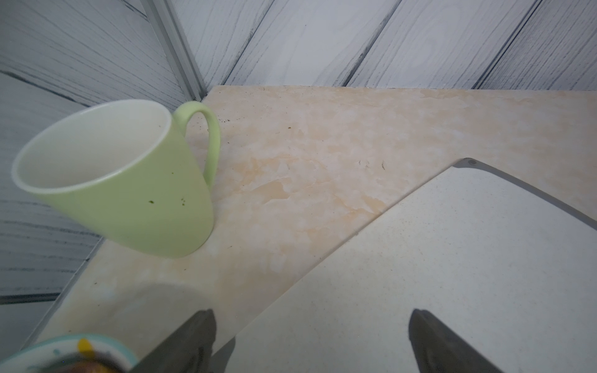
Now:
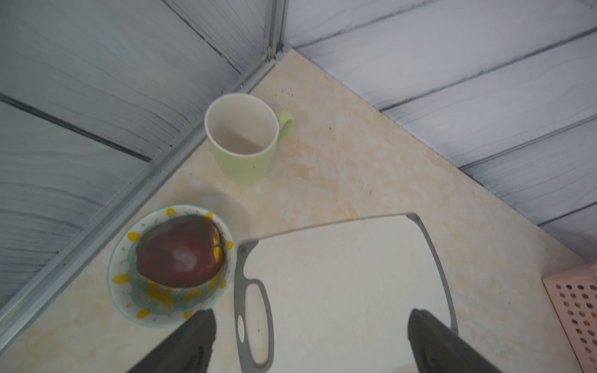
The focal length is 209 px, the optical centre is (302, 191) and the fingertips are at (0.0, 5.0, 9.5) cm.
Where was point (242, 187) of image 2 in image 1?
[186, 259]
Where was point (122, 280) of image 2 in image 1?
out of view
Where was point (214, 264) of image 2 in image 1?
out of view
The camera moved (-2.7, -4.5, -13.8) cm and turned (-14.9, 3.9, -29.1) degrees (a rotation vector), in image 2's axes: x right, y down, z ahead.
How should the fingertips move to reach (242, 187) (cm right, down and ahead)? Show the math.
Same point in image 1: (186, 259)
Lens distortion: small
Without the rotation = (186, 259) rotated by (14.9, -3.9, 29.1) degrees = (163, 137)
Shift in x = 163 - 242 = -79 px
Pixels from centre = 163 - 302 = -139 px
Depth = (focal length * move right - pixels from centre * move ahead) / shift = (209 * (-2.7) - (-139) * (-13.8)) / (-79) = (-564.3 - 1918.2) / (-79) = -2482.5 / (-79) = 31.4 cm
Right of the camera = (x - centre x) * depth / focal length = (242 - 302) * 31.4 / 209 = -9.0 cm
Down from the camera = (y - centre y) * depth / focal length = (187 - 191) * 31.4 / 209 = -0.6 cm
Offset = (right, down, depth) - fingertips = (-9.0, -0.6, 31.4) - (0.0, 5.0, 9.5) = (-9.0, -5.6, 21.9) cm
Between the fingers? no
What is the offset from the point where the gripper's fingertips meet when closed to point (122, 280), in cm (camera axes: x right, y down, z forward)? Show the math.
Same point in image 1: out of view, so can't triangulate
Depth by eye: about 20.4 cm
Right of the camera: about -17.7 cm
Down from the camera: about 8.1 cm
Offset = (right, down, depth) - fingertips = (-17.7, 8.1, 20.4) - (0.0, 5.0, 9.5) = (-17.7, 3.1, 10.9) cm
Between the fingers? no
